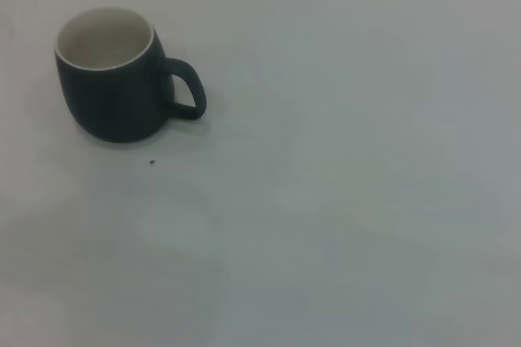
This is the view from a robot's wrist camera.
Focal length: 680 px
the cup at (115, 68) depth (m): 0.53
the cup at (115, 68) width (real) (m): 0.09
